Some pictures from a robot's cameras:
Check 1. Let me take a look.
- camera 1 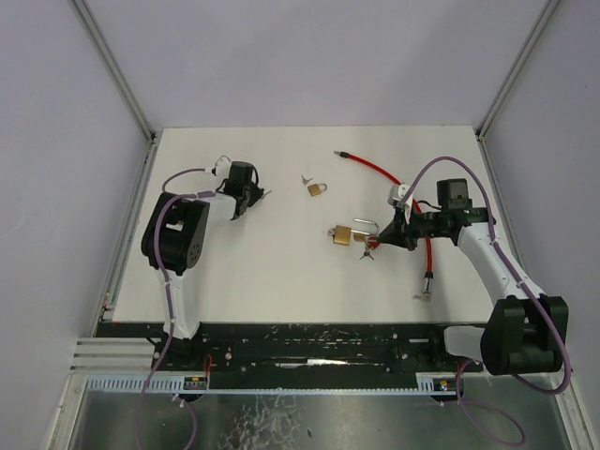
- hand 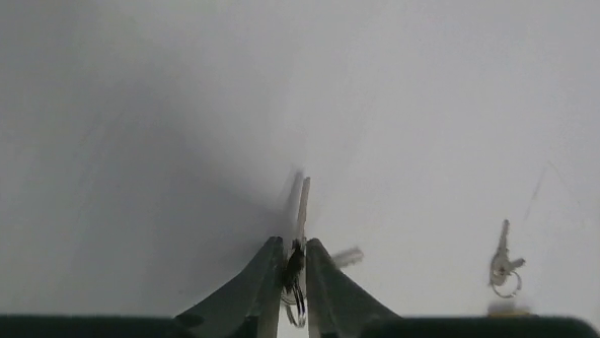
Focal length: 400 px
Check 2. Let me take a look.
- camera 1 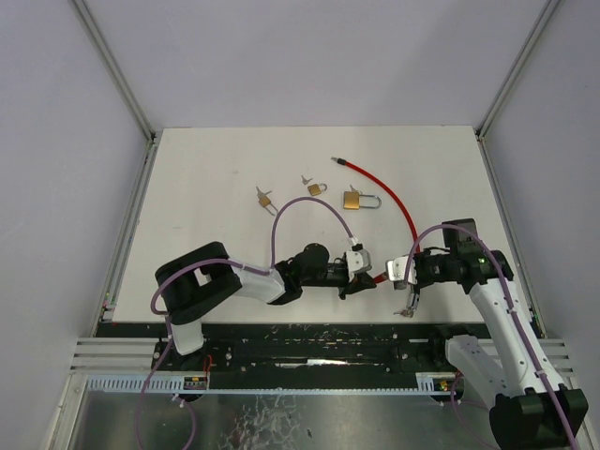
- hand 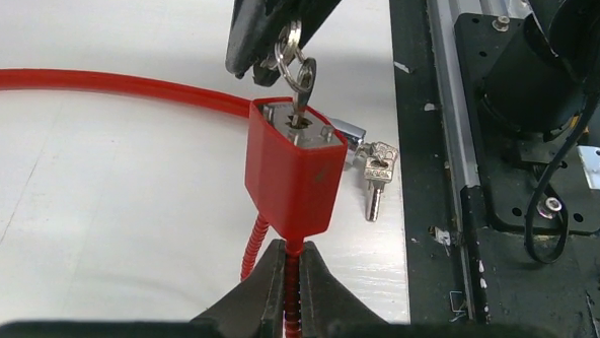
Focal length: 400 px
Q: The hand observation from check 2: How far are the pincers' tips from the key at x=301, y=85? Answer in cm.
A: roughly 6.5 centimeters
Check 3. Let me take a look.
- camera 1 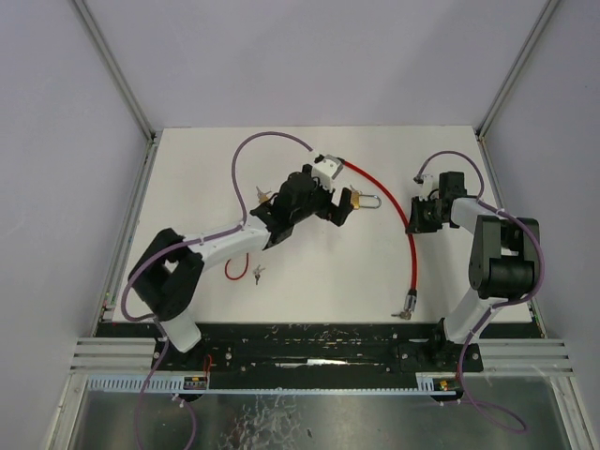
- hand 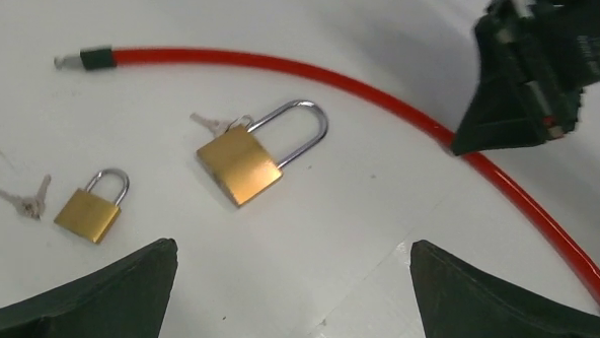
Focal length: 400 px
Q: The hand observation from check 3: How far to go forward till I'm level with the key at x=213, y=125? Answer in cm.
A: About 18.4 centimeters along the axis.
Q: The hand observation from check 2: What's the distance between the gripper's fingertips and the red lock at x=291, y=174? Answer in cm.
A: Around 5.2 centimeters to the red lock at x=291, y=174.
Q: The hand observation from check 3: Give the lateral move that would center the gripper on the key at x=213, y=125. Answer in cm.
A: 7.2 centimeters to the left.
